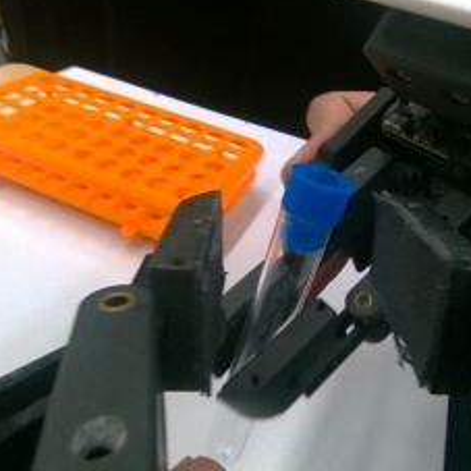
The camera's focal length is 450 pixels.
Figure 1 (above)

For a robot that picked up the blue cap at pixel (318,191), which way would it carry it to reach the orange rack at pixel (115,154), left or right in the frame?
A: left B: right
A: left
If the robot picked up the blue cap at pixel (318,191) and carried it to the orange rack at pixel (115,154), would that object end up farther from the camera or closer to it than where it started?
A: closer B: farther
B: farther
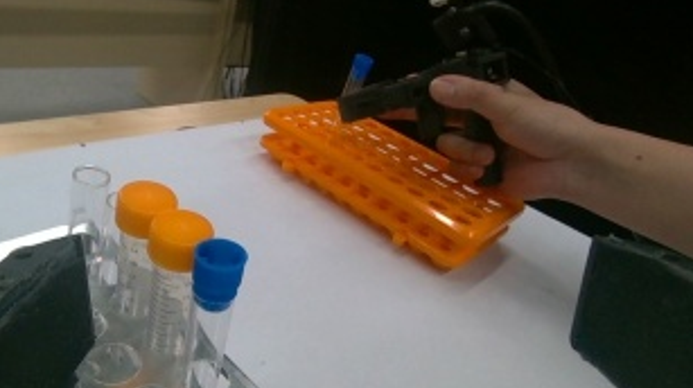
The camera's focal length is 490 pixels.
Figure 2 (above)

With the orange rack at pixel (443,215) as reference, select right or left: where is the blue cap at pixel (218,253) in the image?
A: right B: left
B: left
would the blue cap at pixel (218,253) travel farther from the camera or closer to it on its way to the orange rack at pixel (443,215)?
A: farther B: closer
A: farther
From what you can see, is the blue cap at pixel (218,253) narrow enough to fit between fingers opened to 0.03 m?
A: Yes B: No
A: Yes
